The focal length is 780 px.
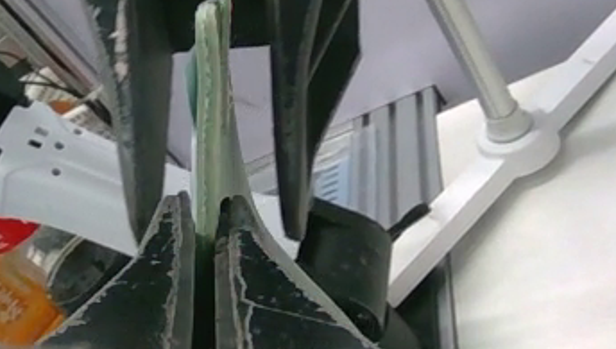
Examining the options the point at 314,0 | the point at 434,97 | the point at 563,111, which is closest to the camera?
the point at 314,0

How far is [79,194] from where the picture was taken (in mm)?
438

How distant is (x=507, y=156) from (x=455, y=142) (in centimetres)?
9.5

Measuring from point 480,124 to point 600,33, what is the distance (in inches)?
4.79

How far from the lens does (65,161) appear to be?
1.457 ft

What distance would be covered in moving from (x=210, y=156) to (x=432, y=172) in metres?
0.585

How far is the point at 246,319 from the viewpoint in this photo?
3.45 inches

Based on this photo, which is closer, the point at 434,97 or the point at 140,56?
the point at 140,56

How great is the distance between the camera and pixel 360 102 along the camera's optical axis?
80.8 centimetres

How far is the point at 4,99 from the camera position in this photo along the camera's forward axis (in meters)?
0.446

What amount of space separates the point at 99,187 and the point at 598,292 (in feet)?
1.079

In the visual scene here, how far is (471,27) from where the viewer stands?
55.5cm

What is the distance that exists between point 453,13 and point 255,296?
48.0 cm

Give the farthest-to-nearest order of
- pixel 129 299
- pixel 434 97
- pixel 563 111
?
1. pixel 434 97
2. pixel 563 111
3. pixel 129 299

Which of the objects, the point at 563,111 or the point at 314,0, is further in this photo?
the point at 563,111

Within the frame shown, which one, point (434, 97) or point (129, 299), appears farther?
point (434, 97)

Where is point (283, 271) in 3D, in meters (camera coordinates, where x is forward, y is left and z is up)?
(0.104, 0.004, -0.013)

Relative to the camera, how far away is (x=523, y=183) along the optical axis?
630 millimetres

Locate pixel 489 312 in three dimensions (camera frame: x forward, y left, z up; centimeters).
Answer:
(56.9, -12.5, -9.6)

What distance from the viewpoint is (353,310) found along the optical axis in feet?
1.543

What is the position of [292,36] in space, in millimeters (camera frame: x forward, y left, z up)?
(189, 4, 34)

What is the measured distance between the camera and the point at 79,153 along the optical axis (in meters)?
0.452
